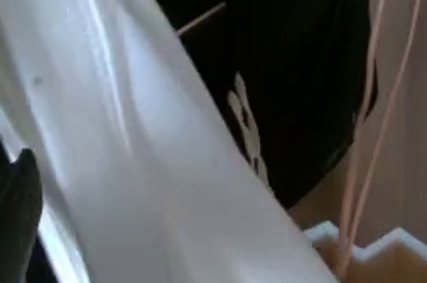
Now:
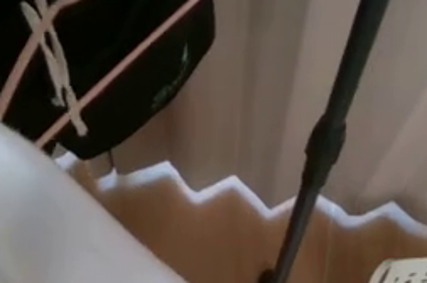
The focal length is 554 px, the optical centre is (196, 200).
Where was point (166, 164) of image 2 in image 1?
[328, 223]
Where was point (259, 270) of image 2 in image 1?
out of view
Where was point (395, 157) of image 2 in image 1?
out of view
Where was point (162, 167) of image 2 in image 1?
[326, 226]
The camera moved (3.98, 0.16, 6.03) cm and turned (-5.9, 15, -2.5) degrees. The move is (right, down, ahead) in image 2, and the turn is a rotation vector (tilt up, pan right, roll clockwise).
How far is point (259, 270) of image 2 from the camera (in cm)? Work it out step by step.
Same point in image 1: out of view, so can't triangulate
Depth ≈ 134.5 cm
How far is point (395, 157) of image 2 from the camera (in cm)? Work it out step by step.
Same point in image 1: out of view, so can't triangulate
Depth ≈ 120.5 cm
